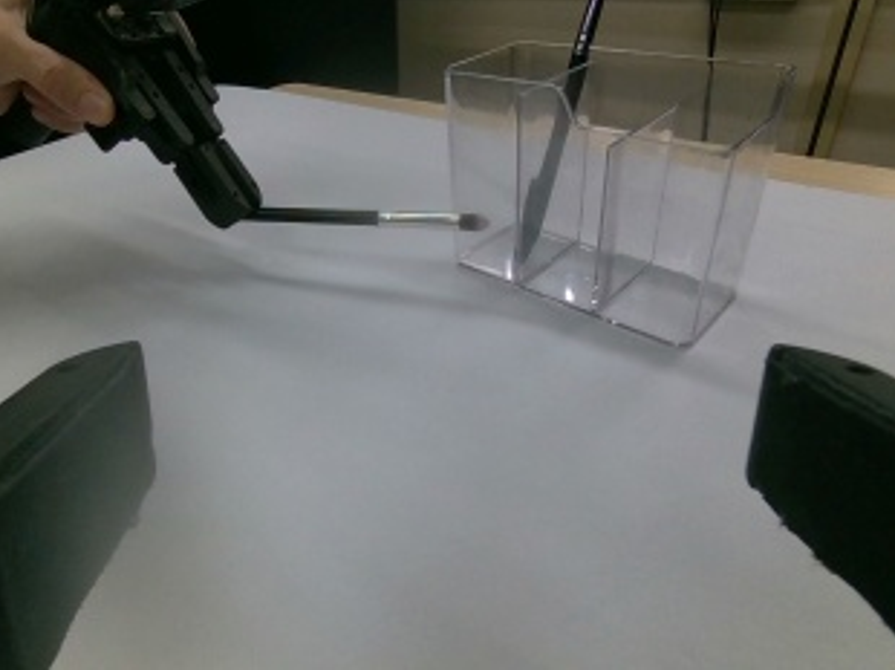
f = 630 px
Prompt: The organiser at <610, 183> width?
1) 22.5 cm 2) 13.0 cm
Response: 2) 13.0 cm

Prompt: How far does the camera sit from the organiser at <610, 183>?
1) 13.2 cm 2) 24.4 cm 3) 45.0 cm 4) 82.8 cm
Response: 2) 24.4 cm

